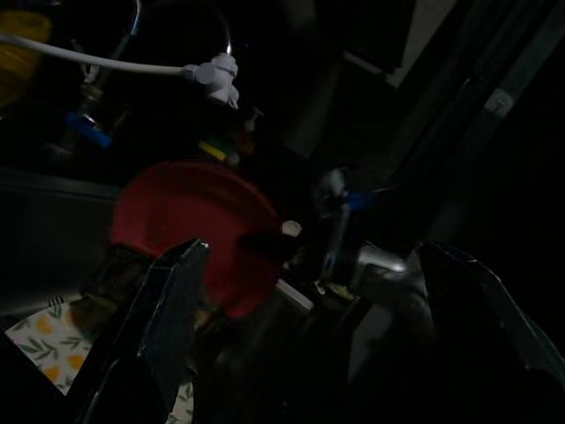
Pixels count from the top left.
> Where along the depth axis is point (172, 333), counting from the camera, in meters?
0.080 meters.
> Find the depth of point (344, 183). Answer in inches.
16.8 inches.
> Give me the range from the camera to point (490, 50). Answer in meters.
0.827 meters.
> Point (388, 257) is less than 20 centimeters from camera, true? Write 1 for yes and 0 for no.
0
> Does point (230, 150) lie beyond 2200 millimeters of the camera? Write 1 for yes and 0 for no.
0
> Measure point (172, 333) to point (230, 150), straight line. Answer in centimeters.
87.4 centimeters.
